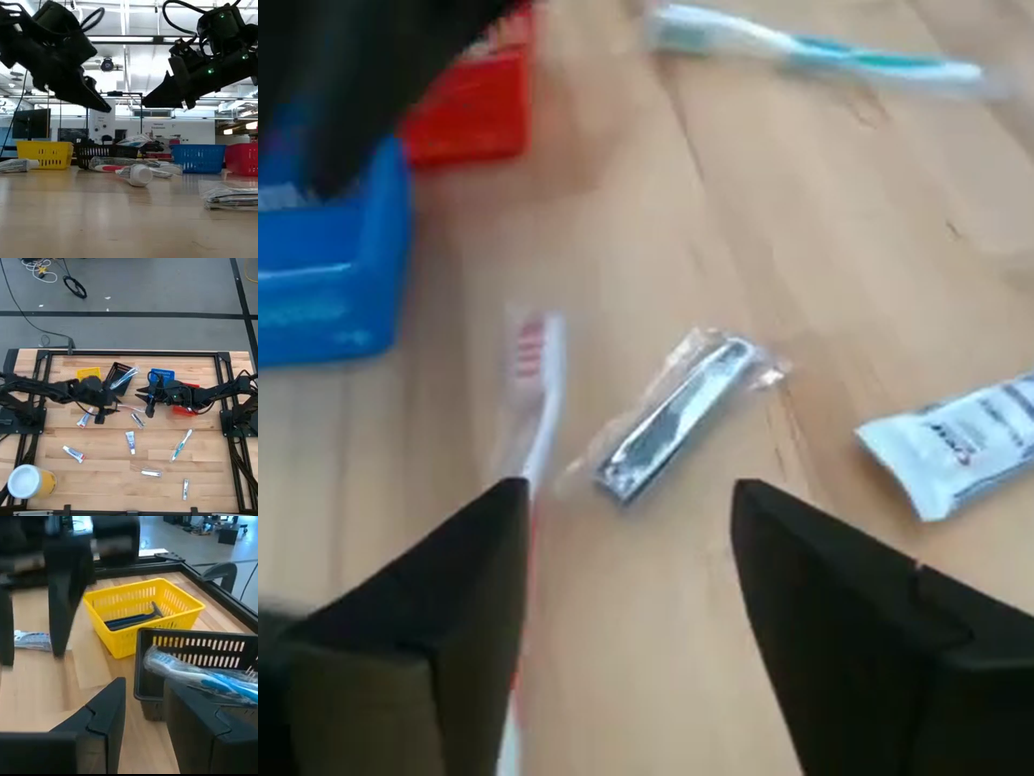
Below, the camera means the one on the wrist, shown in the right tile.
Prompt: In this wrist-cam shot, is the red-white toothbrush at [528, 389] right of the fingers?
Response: No.

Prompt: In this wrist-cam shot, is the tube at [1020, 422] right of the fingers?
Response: Yes.

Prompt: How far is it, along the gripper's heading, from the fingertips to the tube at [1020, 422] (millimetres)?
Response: It's 96 millimetres.

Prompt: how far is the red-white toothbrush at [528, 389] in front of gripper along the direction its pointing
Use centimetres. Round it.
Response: Something like 15 centimetres.

